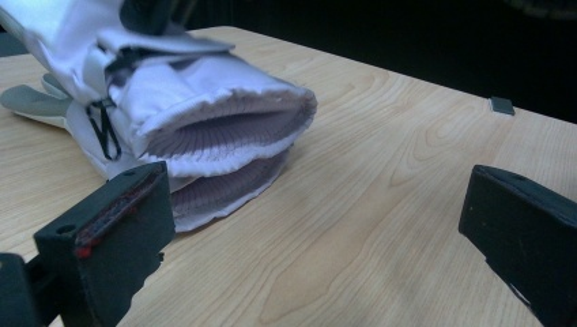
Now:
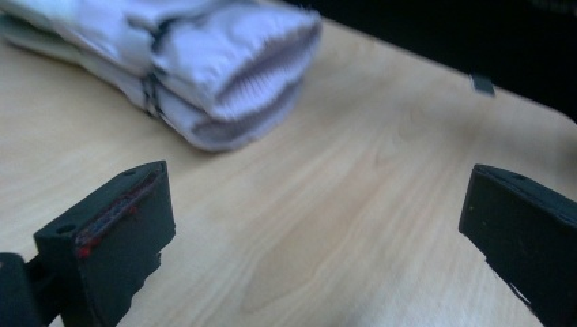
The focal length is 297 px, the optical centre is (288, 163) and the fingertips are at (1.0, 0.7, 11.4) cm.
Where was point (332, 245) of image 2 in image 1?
[346, 262]
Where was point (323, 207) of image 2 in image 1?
[338, 227]
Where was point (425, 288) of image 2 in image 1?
[440, 303]
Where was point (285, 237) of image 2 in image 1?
[301, 255]
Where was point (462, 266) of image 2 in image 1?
[479, 283]
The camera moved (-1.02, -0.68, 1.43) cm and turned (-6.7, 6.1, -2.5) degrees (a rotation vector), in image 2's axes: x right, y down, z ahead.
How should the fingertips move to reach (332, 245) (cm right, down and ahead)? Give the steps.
Match in image 1: (346, 262)
Lens distortion: small
With the camera's turn undone = (346, 262) rotated by (6.7, -6.1, 2.5) degrees = (309, 225)
Parallax in x = 309 − 332 = -23 px
Pixels from centre = 309 − 288 = 21 px
Depth = (focal length × move right − pixels from centre × move ahead) / parallax = (297 × (-1.02) − 21 × 1.43) / (-23) = (-302.94 − 30.03) / (-23) = -332.97 / (-23) = 14.5 cm
Right of the camera = (x − centre x) × depth / focal length = (332 − 288) × 14.5 / 297 = 2.1 cm
Down from the camera = (y − centre y) × depth / focal length = (245 − 163) × 14.5 / 297 = 4.0 cm
Offset = (right, down, depth) − fingertips = (2.1, 4.0, 14.5) − (1.0, 0.7, 11.4) = (1.1, 3.3, 3.1) cm
Between the fingers? no
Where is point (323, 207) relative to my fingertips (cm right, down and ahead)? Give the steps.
Match in image 1: (338, 227)
Lens distortion: small
With the camera's turn undone = (338, 227) rotated by (6.7, -6.1, 2.5) degrees = (303, 192)
Parallax in x = 303 − 323 = -20 px
Pixels from centre = 303 − 288 = 15 px
Depth = (focal length × move right − pixels from centre × move ahead) / parallax = (297 × (-1.02) − 15 × 1.43) / (-20) = (-302.94 − 21.45) / (-20) = -324.39 / (-20) = 16.2 cm
Right of the camera = (x − centre x) × depth / focal length = (323 − 288) × 16.2 / 297 = 1.9 cm
Down from the camera = (y − centre y) × depth / focal length = (207 − 163) × 16.2 / 297 = 2.4 cm
Offset = (right, down, depth) − fingertips = (1.9, 2.4, 16.2) − (1.0, 0.7, 11.4) = (0.9, 1.7, 4.8) cm
Between the fingers? no
